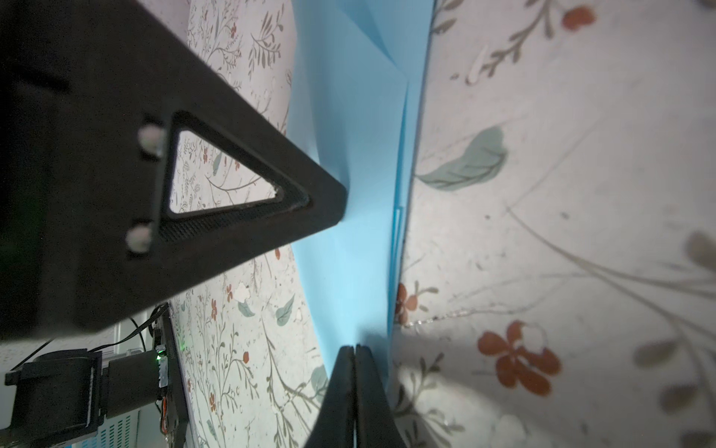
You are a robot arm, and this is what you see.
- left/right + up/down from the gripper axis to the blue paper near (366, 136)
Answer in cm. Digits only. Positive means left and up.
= -0.6, 7.0
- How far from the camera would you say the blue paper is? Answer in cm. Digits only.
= 10.1
